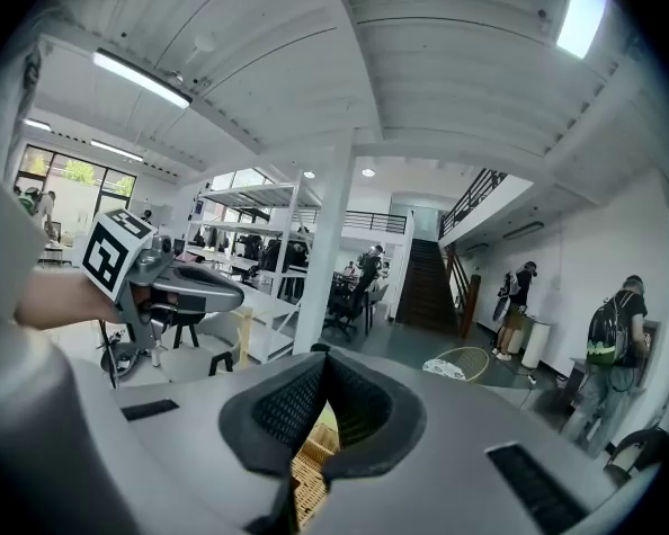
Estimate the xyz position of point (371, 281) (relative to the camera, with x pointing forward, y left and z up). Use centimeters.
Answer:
(230.1, -50.0, -18.5)

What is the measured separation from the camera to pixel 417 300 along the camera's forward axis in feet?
12.512

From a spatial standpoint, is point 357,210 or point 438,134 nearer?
point 438,134

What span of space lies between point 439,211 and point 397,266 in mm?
3925

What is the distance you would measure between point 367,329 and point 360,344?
0.387 metres

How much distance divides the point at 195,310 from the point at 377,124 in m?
2.061

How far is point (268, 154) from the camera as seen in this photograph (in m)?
2.231

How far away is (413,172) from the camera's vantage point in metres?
6.299

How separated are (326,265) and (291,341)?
103.9 cm

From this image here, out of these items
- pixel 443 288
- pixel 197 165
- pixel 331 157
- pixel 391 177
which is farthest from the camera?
pixel 391 177

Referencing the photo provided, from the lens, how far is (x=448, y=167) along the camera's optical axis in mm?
5380

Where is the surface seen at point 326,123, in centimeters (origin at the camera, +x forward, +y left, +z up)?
(174.5, 10.0, 179.6)

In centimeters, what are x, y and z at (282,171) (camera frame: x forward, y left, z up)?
(665.7, 226.7, 416.4)

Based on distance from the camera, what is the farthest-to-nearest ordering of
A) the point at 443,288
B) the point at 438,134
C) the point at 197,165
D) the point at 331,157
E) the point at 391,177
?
the point at 391,177 → the point at 443,288 → the point at 197,165 → the point at 331,157 → the point at 438,134

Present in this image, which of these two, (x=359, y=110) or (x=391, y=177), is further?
(x=391, y=177)

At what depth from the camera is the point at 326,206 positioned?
1.833 m

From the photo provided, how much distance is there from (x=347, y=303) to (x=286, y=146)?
92.72 inches

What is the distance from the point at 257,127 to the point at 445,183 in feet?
23.066

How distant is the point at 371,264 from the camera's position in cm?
207.1

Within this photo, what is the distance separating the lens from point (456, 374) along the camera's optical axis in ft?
3.918

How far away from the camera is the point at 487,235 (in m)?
3.734

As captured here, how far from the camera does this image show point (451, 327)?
3066mm
